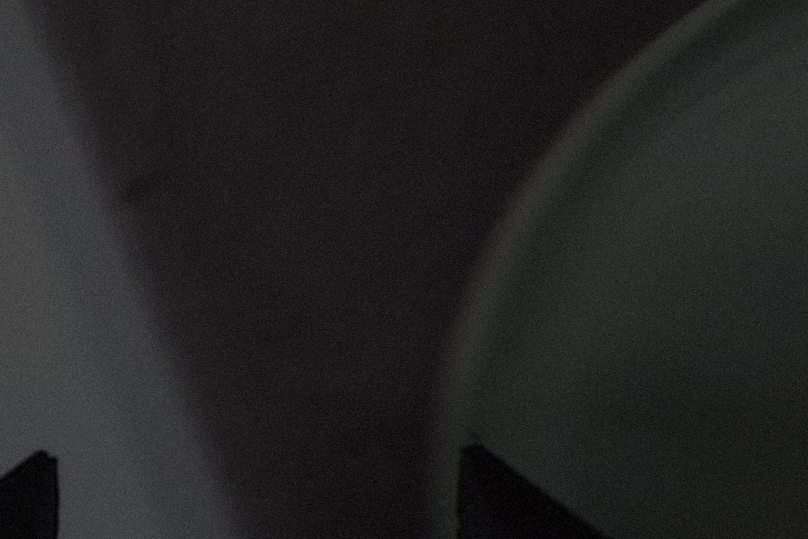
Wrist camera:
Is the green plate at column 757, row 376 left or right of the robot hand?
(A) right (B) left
(A) right

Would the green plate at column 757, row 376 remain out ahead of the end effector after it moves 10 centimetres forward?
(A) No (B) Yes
(A) No

